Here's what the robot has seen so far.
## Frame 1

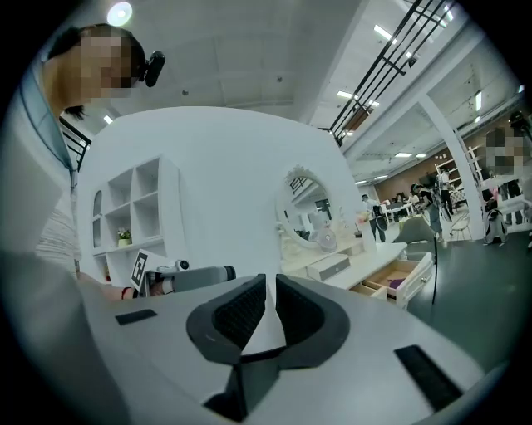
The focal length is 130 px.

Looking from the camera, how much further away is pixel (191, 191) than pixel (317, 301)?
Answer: 0.91 m
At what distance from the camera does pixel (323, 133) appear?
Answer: 1.28 m
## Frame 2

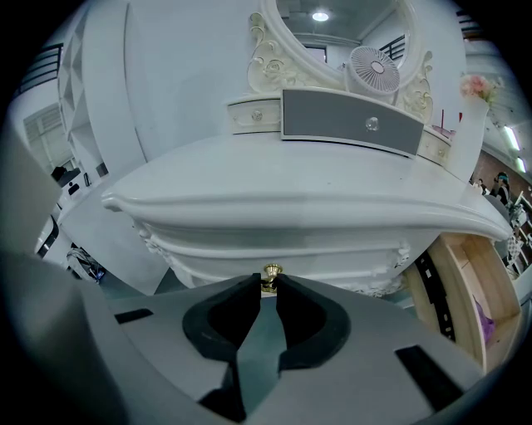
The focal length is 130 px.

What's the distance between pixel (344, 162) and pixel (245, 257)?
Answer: 0.13 m
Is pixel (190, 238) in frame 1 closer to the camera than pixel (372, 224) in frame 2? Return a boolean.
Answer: false
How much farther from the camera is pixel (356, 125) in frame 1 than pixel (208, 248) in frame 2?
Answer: 2.38 m
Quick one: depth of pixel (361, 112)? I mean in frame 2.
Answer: 0.12 m
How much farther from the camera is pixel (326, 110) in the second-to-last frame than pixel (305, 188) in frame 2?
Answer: 3.77 m
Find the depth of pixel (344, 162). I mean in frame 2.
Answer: 0.11 m
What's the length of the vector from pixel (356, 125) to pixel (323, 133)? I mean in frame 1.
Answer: 2.48 m
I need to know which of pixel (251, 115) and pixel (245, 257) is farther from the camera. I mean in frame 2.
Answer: pixel (251, 115)
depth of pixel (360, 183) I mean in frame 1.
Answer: 5.06 m
